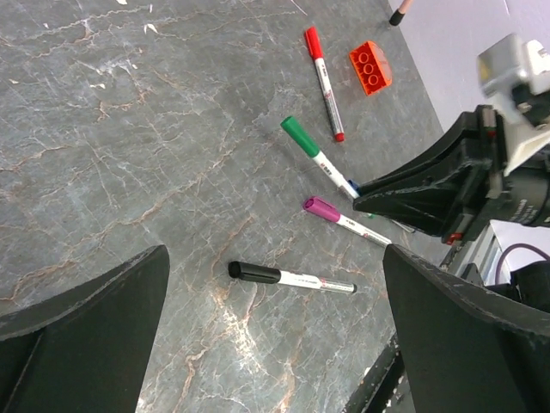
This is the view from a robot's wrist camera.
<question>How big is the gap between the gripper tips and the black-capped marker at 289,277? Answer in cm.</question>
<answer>14.1 centimeters</answer>
